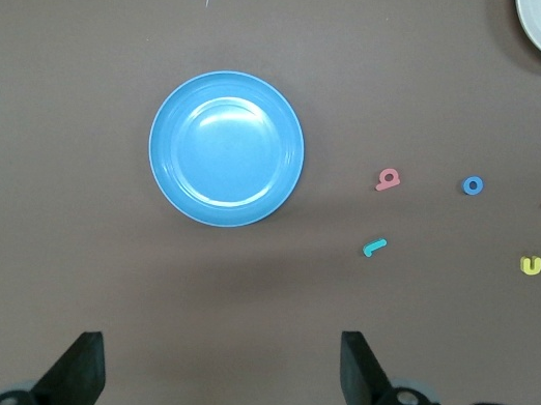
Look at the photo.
Only counting the approach direction, the blue plate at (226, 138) is forward of the fingertip plane by fifteen inches.
In gripper coordinates, the vertical delta from the gripper's pointing axis to the blue plate is four inches up.
